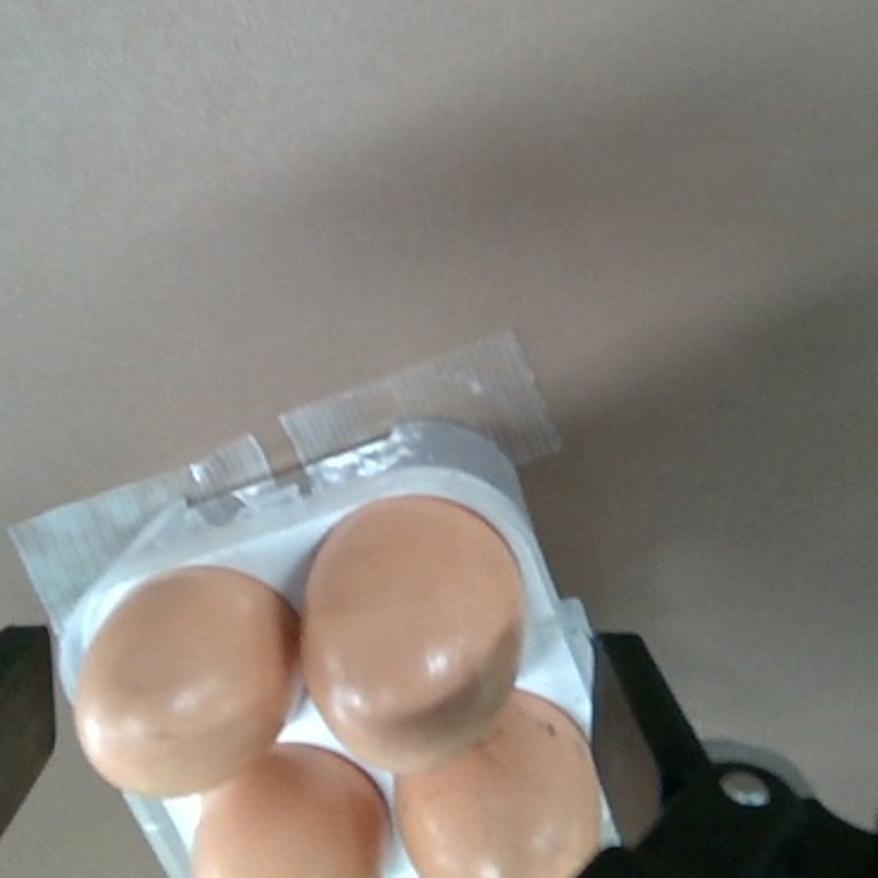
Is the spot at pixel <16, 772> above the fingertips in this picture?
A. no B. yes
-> A
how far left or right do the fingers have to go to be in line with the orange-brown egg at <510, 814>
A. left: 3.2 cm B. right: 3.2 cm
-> B
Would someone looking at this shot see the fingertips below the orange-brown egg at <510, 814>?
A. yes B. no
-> B
